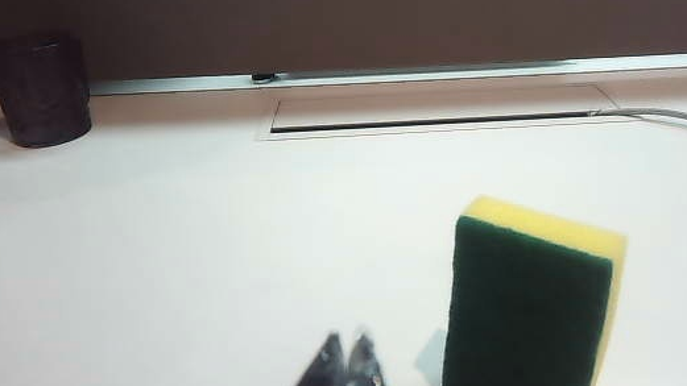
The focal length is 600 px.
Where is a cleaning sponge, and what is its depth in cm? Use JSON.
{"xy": [536, 277], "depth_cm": 26.4}
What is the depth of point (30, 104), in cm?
59.5
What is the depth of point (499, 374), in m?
0.287
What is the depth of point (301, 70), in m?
0.744
